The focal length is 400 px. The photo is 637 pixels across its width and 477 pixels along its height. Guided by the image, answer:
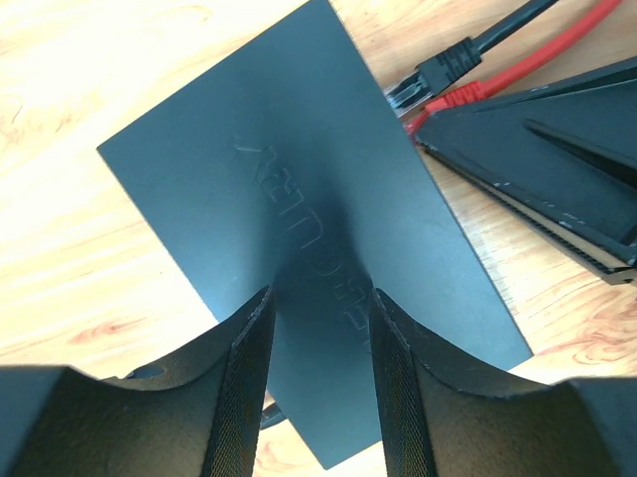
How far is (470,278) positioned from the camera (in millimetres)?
151

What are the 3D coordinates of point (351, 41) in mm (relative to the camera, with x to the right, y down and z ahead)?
(11, -69, 137)

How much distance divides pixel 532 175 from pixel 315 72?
81 millimetres

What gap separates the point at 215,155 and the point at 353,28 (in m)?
0.077

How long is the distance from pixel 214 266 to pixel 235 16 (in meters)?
0.101

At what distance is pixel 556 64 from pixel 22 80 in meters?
0.222

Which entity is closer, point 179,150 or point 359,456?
point 179,150

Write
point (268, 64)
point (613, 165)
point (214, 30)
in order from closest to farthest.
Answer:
point (613, 165), point (268, 64), point (214, 30)

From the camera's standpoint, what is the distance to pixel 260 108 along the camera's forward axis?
0.142 m

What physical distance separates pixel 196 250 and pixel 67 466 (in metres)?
0.119

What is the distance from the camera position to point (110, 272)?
7.04 inches

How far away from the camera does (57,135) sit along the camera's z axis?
169 mm

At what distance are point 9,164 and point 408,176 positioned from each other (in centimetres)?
17.0

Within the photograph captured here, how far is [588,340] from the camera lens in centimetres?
18.0

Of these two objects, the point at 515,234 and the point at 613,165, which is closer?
the point at 613,165

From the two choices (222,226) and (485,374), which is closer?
(485,374)

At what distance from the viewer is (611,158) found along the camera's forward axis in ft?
0.359

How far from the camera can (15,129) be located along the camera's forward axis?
16.9 centimetres

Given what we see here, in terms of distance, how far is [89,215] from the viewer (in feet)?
0.573

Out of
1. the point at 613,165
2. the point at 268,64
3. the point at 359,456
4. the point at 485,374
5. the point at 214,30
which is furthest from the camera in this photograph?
the point at 359,456

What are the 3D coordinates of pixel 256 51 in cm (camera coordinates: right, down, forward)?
(-2.2, -6.6, 13.8)

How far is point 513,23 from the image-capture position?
14.1 cm

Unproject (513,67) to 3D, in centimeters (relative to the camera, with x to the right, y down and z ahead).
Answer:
(7.7, -6.8, 15.4)
